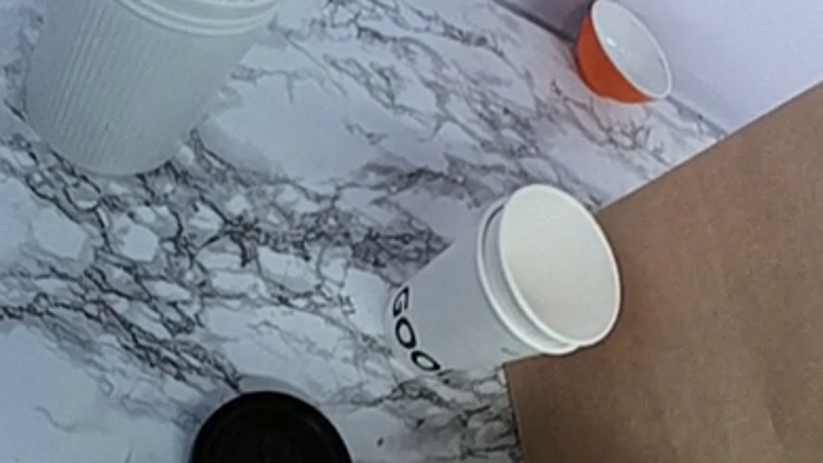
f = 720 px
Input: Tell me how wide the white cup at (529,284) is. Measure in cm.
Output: 7.0 cm
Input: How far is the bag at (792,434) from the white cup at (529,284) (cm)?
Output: 15.8 cm
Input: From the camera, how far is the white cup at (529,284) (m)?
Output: 0.345 m
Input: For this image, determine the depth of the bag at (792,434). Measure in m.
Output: 0.302 m
